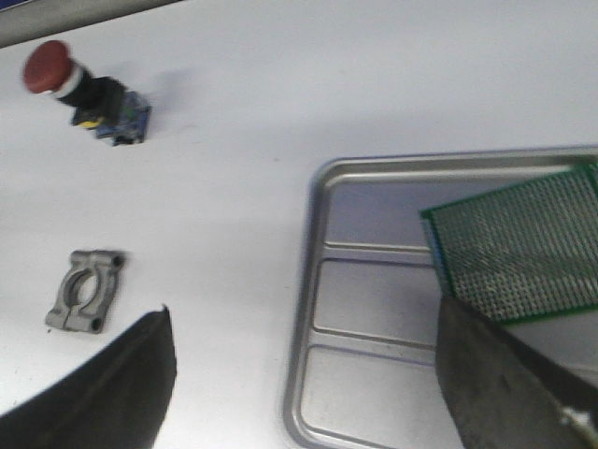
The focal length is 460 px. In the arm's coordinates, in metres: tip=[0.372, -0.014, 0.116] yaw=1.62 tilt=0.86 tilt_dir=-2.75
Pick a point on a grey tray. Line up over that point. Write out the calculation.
Grey tray: at (322, 310)
Going straight down, the gripper lands at: (395, 380)
Offset right in the picture ≈ -0.033 m
Offset up in the picture ≈ 0.035 m
Picture right, in the arm's axes = (cos(yaw), sin(yaw)) = (cos(1.62), sin(1.62)) = (-0.049, 0.999)
Picture up, in the arm's axes = (-sin(yaw), cos(yaw)) = (-0.999, -0.049)
Move = offset right * picture right + offset up * picture up = -0.033 * (-0.049, 0.999) + 0.035 * (-0.999, -0.049) = (-0.033, -0.035) m
Goal = tip + move = (0.372, -0.014) + (-0.033, -0.035) = (0.339, -0.049) m
Distance to move = sqrt((-0.033)^2 + (-0.035)^2) = 0.048 m
Already lined up (within 0.02 m)? 0.048 >= 0.02, so no
